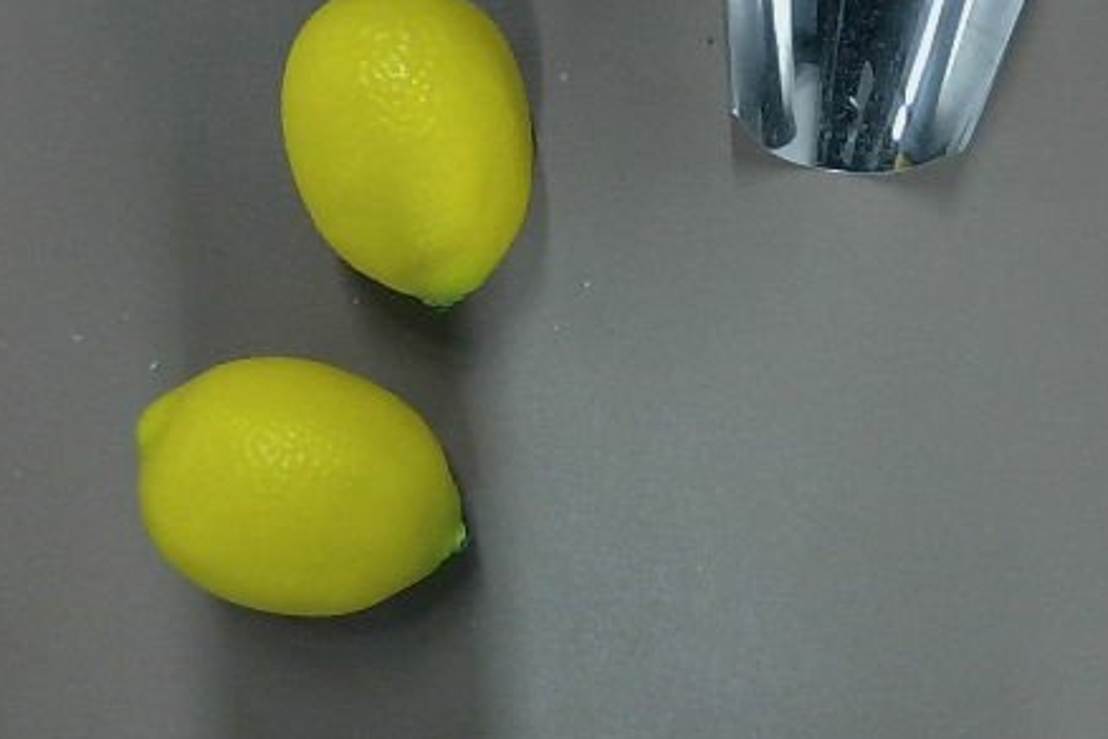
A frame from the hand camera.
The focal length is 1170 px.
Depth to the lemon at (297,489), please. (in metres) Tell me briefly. The lemon at (297,489) sits about 0.308 m away.
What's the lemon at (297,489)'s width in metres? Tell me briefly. roughly 0.082 m
